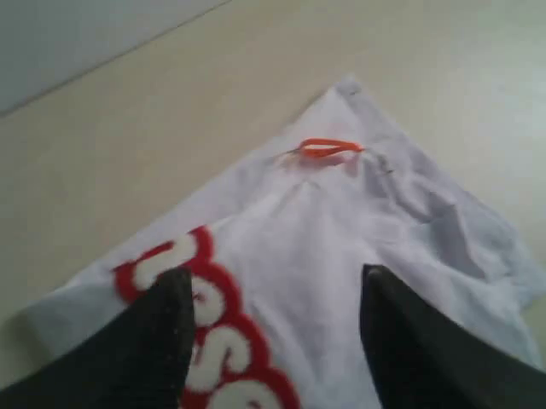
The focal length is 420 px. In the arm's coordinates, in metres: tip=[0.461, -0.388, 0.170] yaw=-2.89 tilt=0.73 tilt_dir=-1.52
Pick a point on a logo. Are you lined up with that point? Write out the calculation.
Logo: at (224, 327)
Where the gripper would land if lowered vertically: (225, 323)
Offset right in the image: about -0.001 m
Offset up in the image: about -0.003 m
Image right, in the arm's axes = (cos(yaw), sin(yaw)) = (cos(-2.89), sin(-2.89)) = (-0.969, -0.249)
Image up, in the arm's axes = (-sin(yaw), cos(yaw)) = (0.249, -0.969)
Move = offset right * image right + offset up * image up = -0.001 * (-0.969, -0.249) + (-0.003) * (0.249, -0.969) = (0.000, 0.003) m
Target = tip + move = (0.461, -0.388) + (0.000, 0.003) = (0.461, -0.385) m
Distance to move = sqrt(0.000^2 + 0.003^2) = 0.003 m
Lined up (within 0.02 m)? 0.003 < 0.02, so yes
